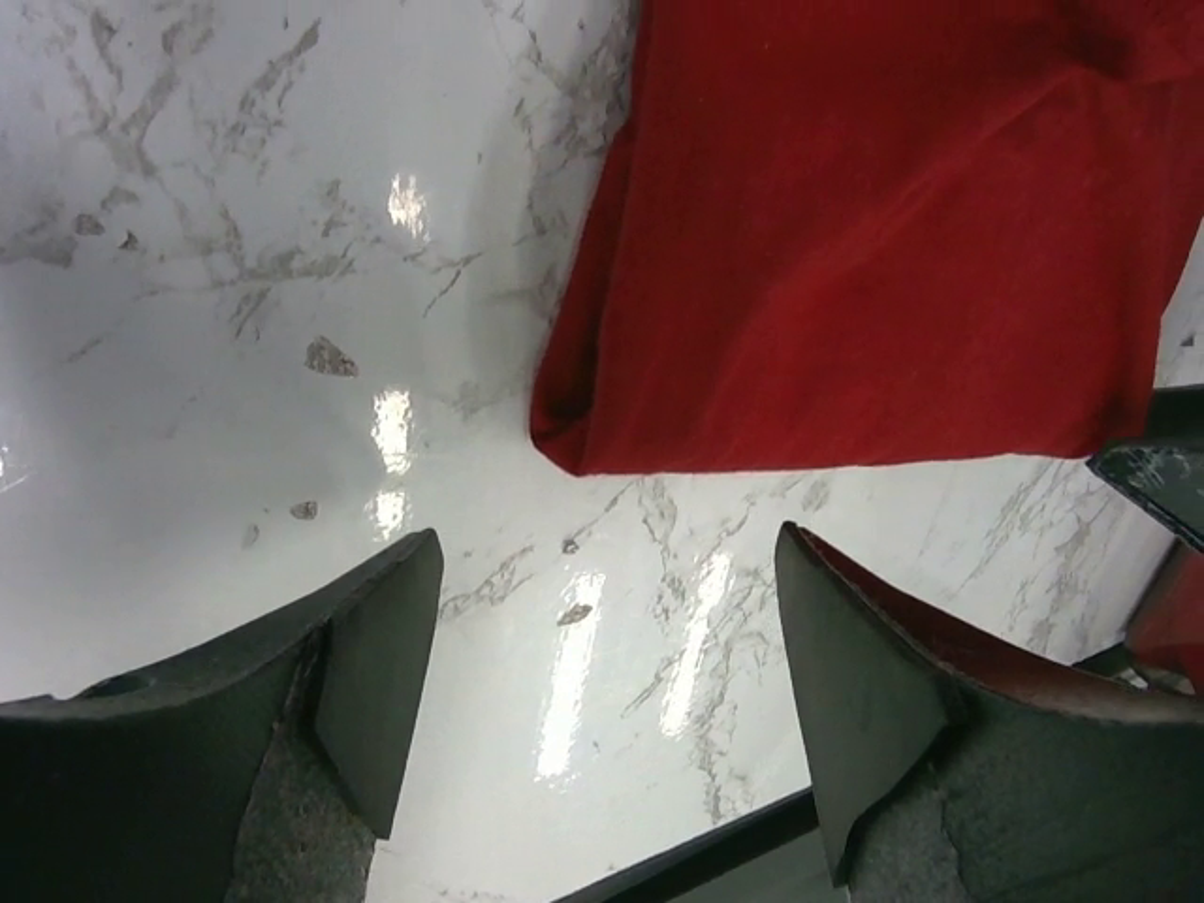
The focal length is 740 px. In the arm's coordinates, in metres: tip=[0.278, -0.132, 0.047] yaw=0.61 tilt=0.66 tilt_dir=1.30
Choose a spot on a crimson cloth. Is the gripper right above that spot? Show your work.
Crimson cloth: pixel (755, 290)
Where the gripper would land: (522, 468)
Offset right in the picture ≈ 0.045 m
Offset up in the picture ≈ 0.044 m
Picture right, in the arm's axes = (cos(yaw), sin(yaw)) = (cos(0.61), sin(0.61)) = (0.820, 0.573)
Picture up, in the arm's axes = (-sin(yaw), cos(yaw)) = (-0.573, 0.820)
Move = offset right × picture right + offset up × picture up = 0.045 × (0.820, 0.573) + 0.044 × (-0.573, 0.820) = (0.012, 0.062) m
Goal = tip + move = (0.278, -0.132) + (0.012, 0.062) = (0.290, -0.070) m
Distance to move = √(0.012² + 0.062²) = 0.063 m
Lined up (within 0.02 m)? 0.063 ≥ 0.02, so no
